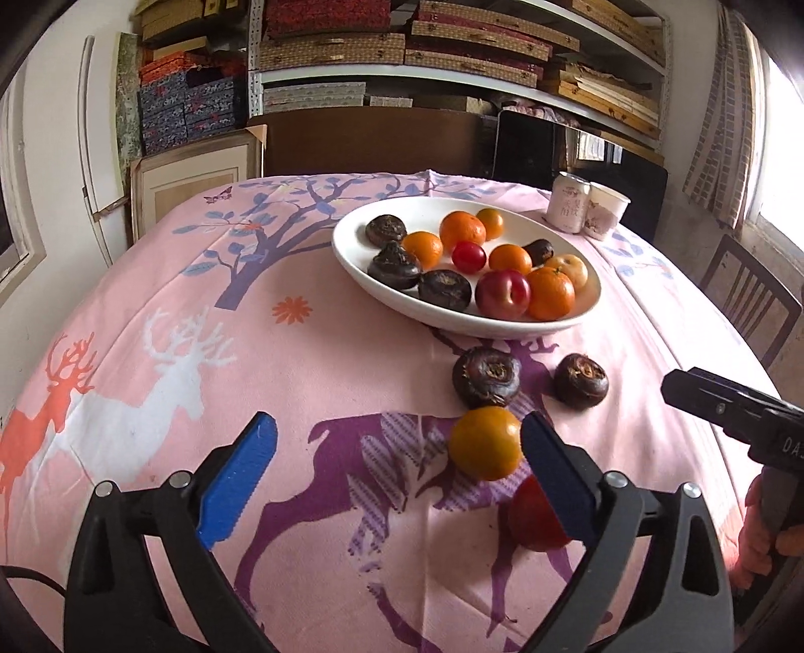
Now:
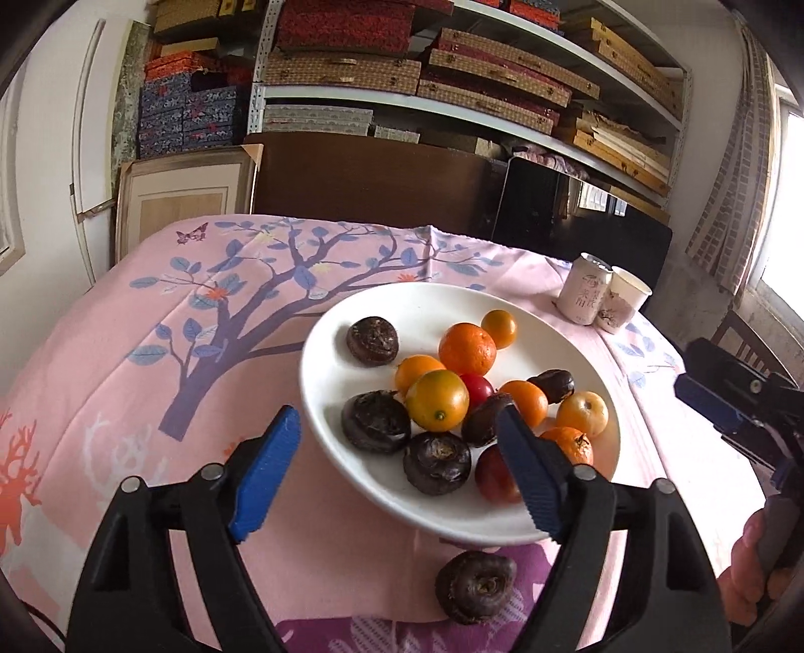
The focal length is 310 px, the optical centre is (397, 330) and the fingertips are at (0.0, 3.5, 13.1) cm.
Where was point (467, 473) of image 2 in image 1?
[469, 296]
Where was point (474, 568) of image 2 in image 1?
[483, 355]
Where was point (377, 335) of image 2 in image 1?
[389, 224]
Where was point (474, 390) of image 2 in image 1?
[469, 251]
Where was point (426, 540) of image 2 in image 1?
[440, 352]
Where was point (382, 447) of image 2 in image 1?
[400, 280]
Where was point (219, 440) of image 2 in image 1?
[268, 304]
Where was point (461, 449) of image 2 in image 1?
[462, 281]
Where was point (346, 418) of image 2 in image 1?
[370, 267]
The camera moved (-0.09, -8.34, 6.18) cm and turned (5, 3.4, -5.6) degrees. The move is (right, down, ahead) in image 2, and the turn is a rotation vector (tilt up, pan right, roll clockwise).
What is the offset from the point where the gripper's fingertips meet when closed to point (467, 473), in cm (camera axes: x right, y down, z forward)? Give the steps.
Match in image 1: (469, 296)
Lens distortion: too large to triangulate
Estimated depth ≈ 15.9 cm
Right of the camera ≈ 3.9 cm
Down from the camera ≈ 8.1 cm
Offset = (right, down, depth) - fingertips = (3.9, 8.1, 15.9) - (0.0, 3.5, 13.1) = (3.9, 4.6, 2.8) cm
Between the fingers? no
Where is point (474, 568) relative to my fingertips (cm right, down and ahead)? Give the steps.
Match in image 1: (483, 355)
Lens distortion: too large to triangulate
Estimated depth ≈ 11.6 cm
Right of the camera ≈ 3.8 cm
Down from the camera ≈ 11.7 cm
Offset = (right, down, depth) - fingertips = (3.8, 11.7, 11.6) - (0.0, 3.5, 13.1) = (3.8, 8.2, -1.5) cm
Between the fingers? no
